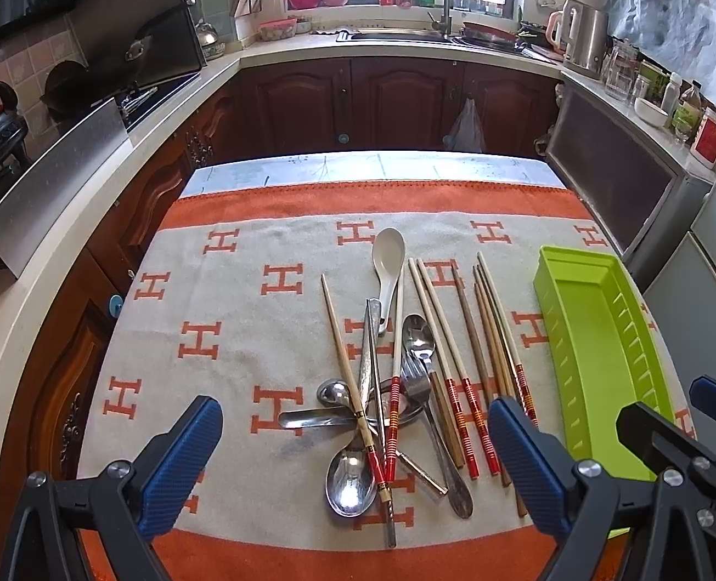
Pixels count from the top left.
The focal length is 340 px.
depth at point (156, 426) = 25.5 centimetres.
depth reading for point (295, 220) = 42.8 centimetres.
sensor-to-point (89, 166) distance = 38.1 centimetres.
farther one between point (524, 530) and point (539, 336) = Point (539, 336).
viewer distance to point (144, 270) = 38.2 centimetres.
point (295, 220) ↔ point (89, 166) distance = 36.3 centimetres.
